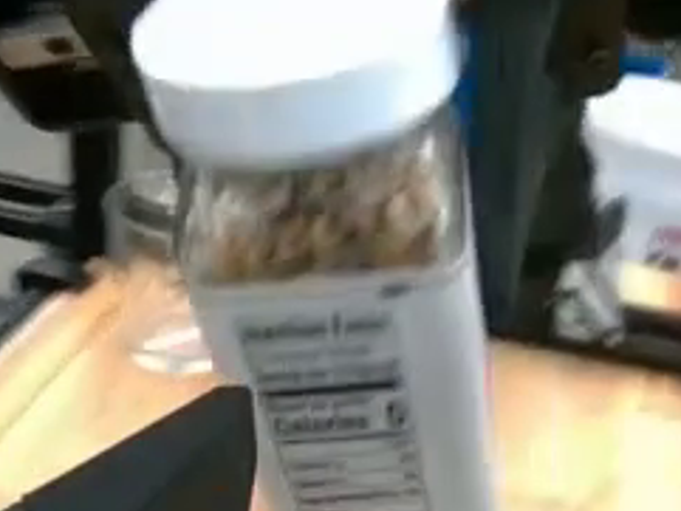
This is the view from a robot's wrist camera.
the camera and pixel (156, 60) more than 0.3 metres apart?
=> No
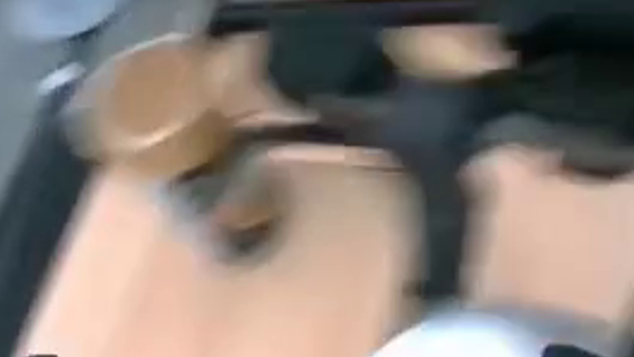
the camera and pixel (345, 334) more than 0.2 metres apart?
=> Yes
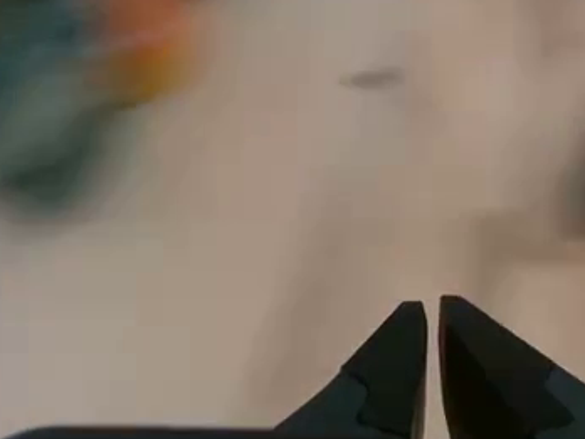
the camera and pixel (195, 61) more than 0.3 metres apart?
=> Yes
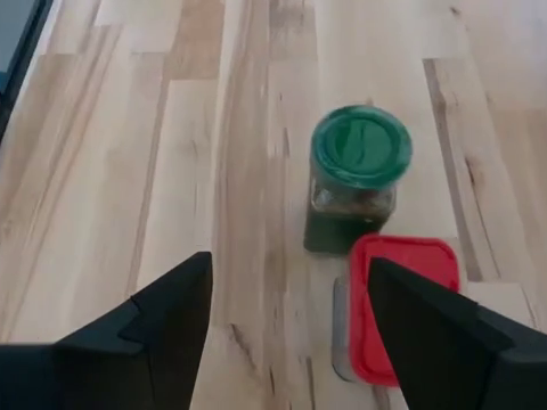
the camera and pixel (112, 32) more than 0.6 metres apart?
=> No
